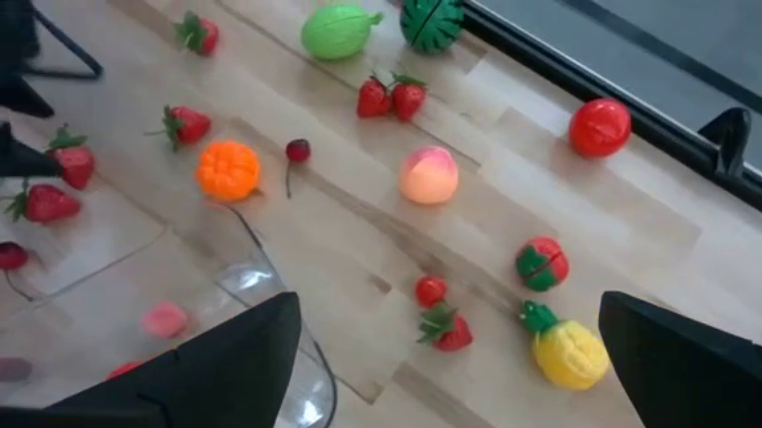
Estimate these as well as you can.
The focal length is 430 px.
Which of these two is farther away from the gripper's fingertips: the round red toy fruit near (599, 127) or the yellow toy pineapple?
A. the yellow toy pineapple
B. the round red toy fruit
B.
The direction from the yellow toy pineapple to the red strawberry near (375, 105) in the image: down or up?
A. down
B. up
B.
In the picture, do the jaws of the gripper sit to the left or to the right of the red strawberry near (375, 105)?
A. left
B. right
B.
